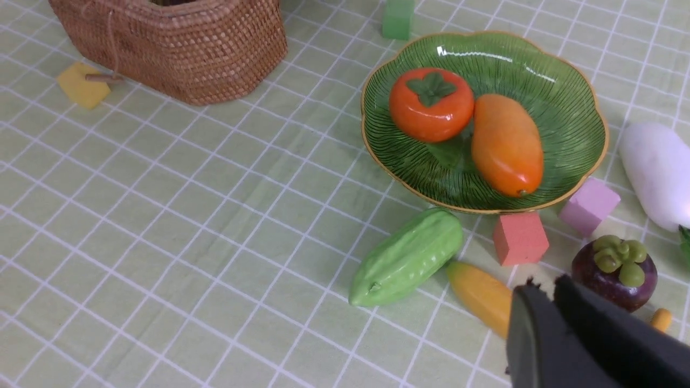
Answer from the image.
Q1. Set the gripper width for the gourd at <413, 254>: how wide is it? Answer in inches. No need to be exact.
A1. 2 inches

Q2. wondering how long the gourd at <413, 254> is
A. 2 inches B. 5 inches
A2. B

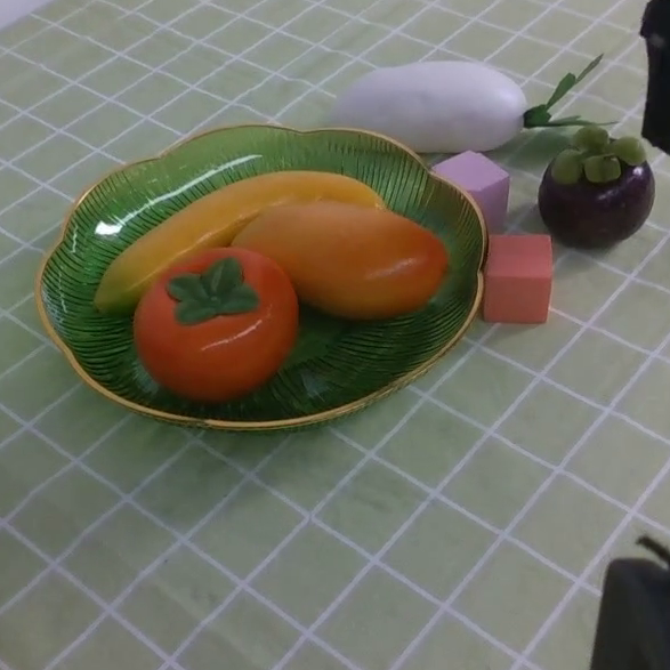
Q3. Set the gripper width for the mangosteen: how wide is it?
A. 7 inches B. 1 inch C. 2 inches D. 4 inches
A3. C

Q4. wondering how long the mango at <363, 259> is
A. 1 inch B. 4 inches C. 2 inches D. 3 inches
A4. B

